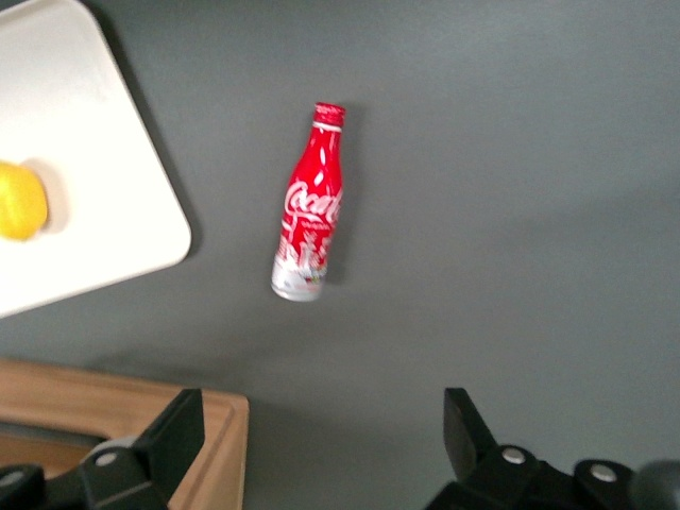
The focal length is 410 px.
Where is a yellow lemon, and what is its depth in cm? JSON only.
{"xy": [19, 201], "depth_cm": 40.1}
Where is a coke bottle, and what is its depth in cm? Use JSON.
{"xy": [308, 207], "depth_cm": 37.3}
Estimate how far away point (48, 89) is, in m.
0.398
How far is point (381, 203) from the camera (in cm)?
42.0
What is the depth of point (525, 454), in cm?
9.4
